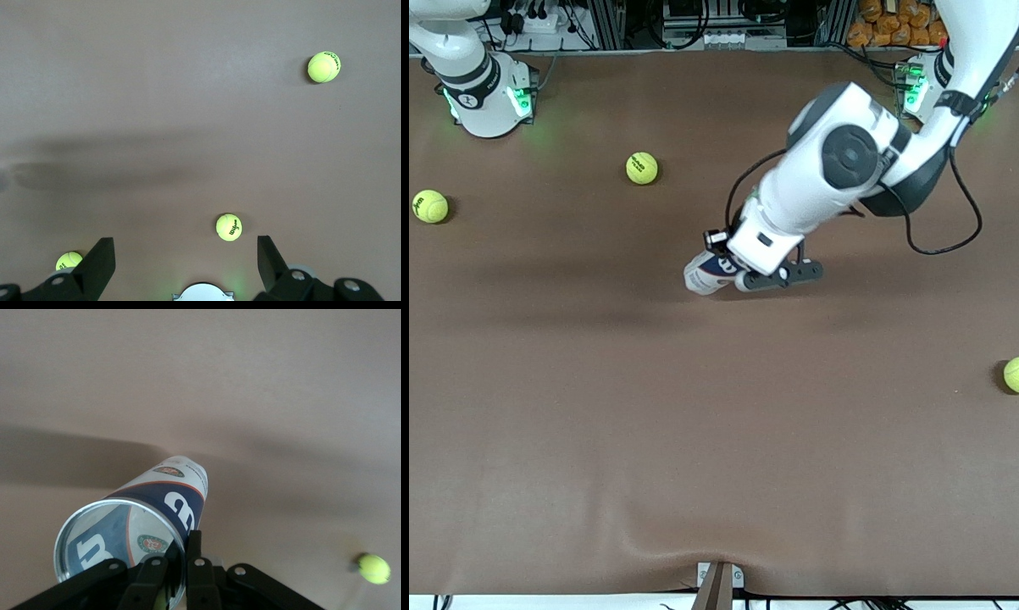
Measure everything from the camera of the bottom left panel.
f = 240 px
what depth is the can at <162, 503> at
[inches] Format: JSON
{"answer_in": 6}
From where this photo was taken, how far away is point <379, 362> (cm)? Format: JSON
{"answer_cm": 45}
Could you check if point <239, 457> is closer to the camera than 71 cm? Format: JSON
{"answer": true}
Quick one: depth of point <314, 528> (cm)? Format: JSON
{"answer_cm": 56}
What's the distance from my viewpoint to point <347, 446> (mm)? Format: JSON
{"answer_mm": 499}
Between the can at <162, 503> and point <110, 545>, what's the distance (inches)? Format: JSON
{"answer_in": 3}
